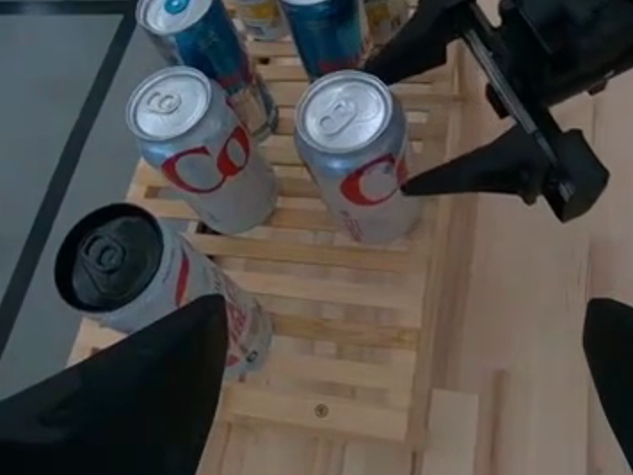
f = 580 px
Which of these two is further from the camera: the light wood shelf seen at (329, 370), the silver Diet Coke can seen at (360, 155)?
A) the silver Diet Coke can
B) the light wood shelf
B
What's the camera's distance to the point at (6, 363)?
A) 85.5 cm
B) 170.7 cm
B
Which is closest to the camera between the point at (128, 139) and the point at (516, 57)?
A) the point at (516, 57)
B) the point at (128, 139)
A
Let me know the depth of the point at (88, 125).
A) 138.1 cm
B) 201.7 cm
B
